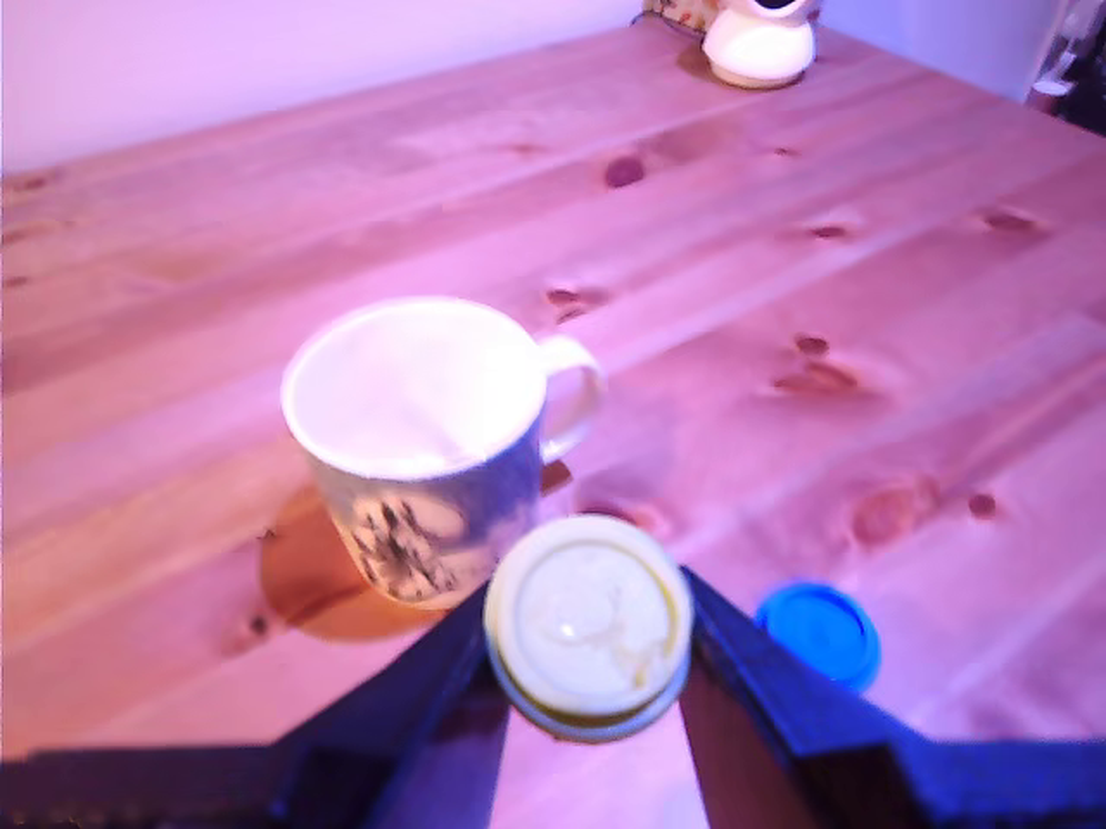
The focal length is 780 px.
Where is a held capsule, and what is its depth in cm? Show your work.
Position in the image: (588, 624)
Opposite edges: (482, 619), (690, 636)
Size in pixels = √((690 − 482)² + (636 − 619)²) = 209 px
Physical size ≈ 2.9 cm
Depth = focal length × physical size / size in pixels = 780 × 2.9 / 209 = 10.8 cm
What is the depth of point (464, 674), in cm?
9.3
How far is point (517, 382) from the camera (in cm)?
27.3
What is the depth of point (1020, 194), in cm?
48.6
